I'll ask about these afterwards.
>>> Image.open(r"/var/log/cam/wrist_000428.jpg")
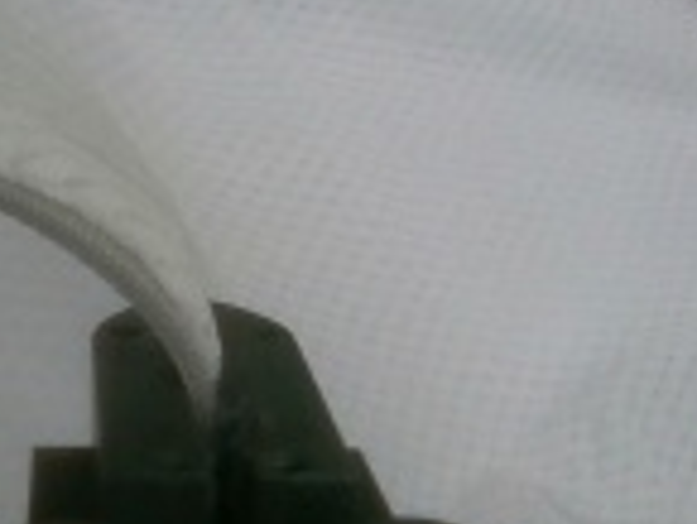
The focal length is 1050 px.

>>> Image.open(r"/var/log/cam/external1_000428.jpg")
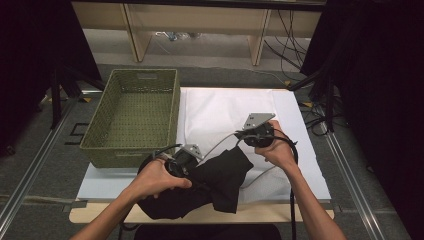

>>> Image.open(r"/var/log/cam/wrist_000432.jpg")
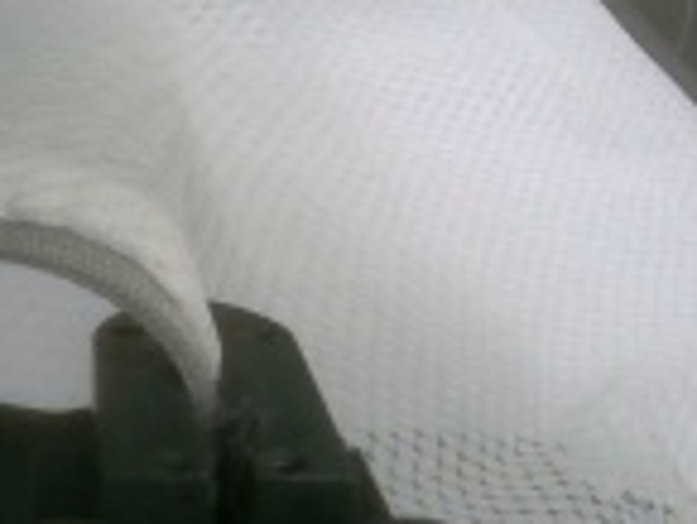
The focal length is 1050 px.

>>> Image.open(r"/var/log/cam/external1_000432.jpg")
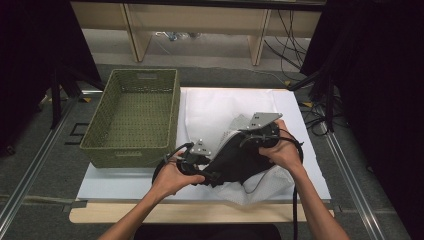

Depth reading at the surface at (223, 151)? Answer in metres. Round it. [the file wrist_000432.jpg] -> 0.32 m from the camera.
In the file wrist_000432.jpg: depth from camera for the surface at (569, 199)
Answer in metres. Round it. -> I'd say 0.38 m.
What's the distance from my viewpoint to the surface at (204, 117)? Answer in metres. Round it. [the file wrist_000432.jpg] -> About 0.32 m from the camera.
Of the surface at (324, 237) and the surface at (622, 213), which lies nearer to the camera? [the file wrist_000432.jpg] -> That's the surface at (324, 237).
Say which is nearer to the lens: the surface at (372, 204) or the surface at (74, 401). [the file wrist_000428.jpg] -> Closer: the surface at (74, 401)
